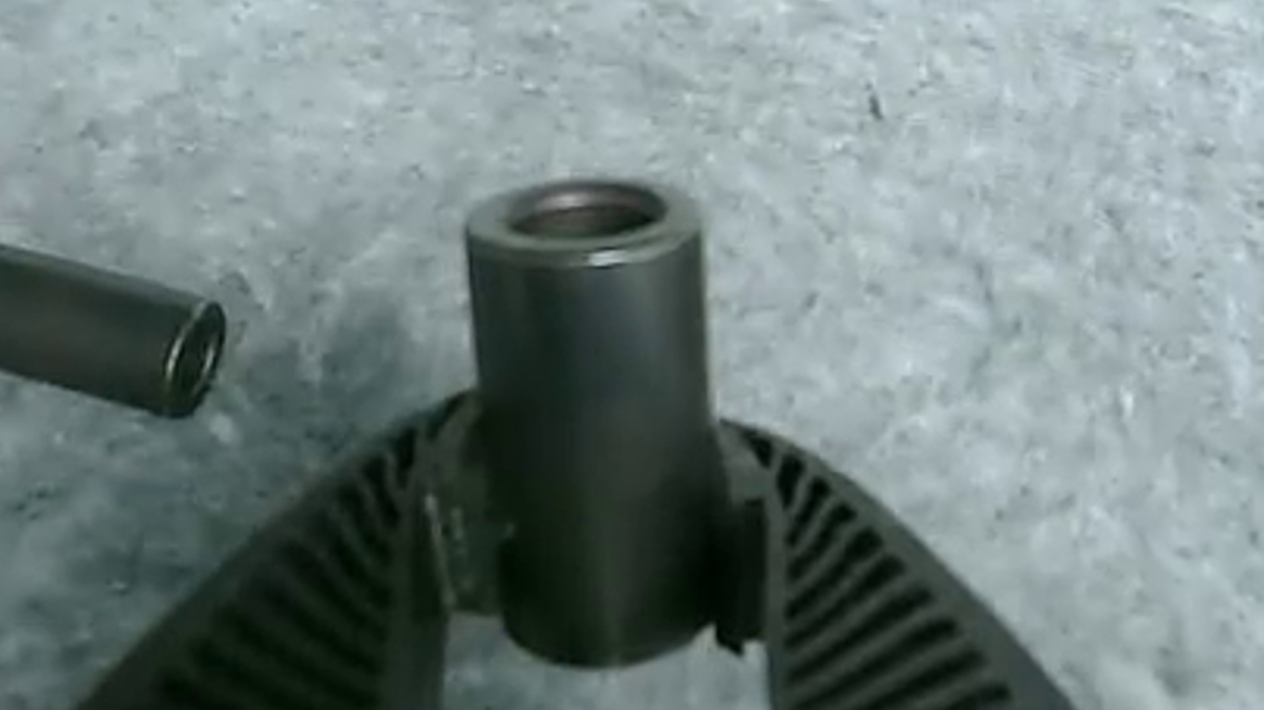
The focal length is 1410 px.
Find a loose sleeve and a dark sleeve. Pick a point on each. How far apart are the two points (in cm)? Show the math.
Loose sleeve: pixel (89, 326), depth ≈ 19.6 cm
Dark sleeve: pixel (589, 392), depth ≈ 10.8 cm
Difference in the image plane ≈ 7.5 cm
Depth difference = 19.6 − 10.8 = 8.8 cm
Distance = √(difference in the image plane² + depth difference²) = √(7.5² + 8.8²) = 11.6 cm
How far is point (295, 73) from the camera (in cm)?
25.3
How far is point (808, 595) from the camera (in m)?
0.101
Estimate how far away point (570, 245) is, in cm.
10.7
